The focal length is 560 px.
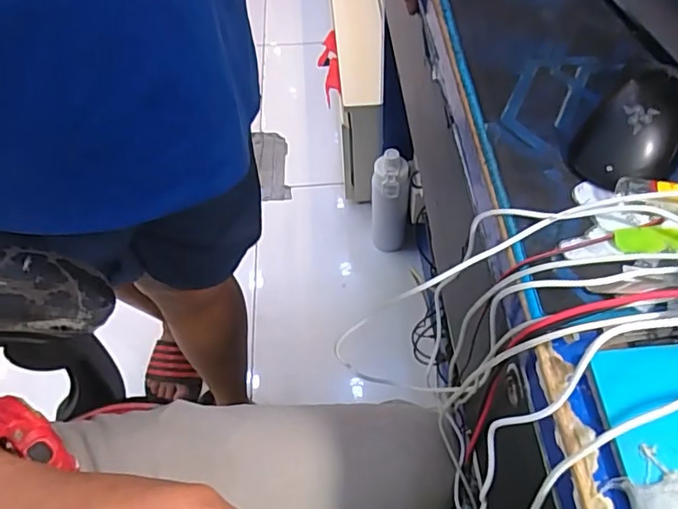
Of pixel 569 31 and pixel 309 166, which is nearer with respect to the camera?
pixel 569 31

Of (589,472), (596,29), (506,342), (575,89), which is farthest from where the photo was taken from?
(596,29)

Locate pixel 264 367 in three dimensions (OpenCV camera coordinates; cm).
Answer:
(-15.8, 24.0, 119.7)

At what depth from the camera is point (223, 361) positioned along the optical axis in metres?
0.880

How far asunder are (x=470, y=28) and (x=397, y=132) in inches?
26.49

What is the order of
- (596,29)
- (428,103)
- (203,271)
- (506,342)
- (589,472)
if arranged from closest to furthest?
(589,472), (506,342), (596,29), (203,271), (428,103)

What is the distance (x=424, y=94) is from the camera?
1046mm

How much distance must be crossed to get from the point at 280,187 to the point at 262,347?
1.571 feet

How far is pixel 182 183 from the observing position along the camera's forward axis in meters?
0.555

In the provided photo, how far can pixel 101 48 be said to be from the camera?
46.6cm

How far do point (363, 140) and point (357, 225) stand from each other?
25.3cm

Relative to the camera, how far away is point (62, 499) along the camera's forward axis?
0.659 feet

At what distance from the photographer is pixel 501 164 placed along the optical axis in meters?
0.388

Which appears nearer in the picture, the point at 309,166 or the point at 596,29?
the point at 596,29

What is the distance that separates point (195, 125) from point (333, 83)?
0.845 metres

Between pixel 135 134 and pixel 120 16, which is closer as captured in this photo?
pixel 120 16

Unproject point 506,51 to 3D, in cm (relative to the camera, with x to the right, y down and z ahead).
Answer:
(14.1, -17.0, 46.1)

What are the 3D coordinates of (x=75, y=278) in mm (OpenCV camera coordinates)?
(-212, 20, 465)

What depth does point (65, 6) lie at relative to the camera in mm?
438

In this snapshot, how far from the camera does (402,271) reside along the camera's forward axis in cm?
126.2

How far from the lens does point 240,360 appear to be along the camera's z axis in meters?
0.874

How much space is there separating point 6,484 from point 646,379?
0.293m
